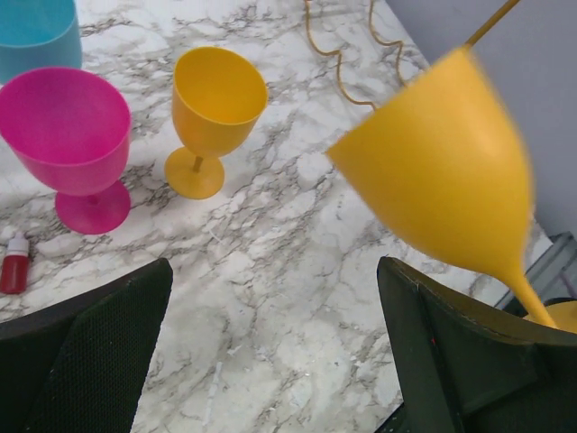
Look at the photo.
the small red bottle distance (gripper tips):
0.311 meters
